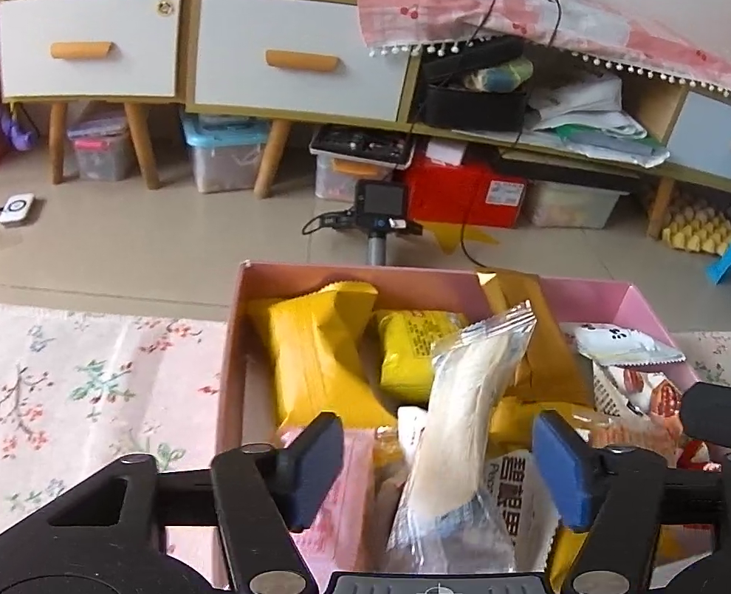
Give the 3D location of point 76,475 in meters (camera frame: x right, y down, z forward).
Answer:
(-0.142, 0.084, 0.230)

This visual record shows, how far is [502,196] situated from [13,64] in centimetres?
97.9

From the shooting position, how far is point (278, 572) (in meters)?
0.06

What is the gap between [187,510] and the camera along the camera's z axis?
3.53 inches

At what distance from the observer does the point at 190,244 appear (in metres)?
0.92

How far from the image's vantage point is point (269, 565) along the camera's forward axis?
0.07 m

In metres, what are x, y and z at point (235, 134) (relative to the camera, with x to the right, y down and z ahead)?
(-0.246, -0.297, 0.978)

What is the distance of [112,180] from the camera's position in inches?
40.13

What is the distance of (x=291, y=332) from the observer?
0.26 meters

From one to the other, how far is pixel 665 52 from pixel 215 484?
111.5 centimetres

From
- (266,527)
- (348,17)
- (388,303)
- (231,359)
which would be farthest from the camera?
(348,17)

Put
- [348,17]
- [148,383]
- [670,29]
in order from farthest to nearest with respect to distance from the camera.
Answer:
1. [670,29]
2. [348,17]
3. [148,383]

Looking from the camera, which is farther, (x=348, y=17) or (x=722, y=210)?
(x=722, y=210)

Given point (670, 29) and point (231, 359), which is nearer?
point (231, 359)

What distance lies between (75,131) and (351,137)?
1.806 feet

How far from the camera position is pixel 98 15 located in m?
0.76

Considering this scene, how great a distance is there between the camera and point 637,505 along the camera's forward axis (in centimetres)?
7.4

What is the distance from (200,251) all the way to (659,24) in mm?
1095

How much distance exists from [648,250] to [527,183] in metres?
0.33

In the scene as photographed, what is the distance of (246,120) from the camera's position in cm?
98.7

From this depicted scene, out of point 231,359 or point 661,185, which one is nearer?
point 231,359

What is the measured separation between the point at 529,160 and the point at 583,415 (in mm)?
851

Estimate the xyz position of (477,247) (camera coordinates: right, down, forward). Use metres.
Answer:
(0.211, -0.093, 1.026)
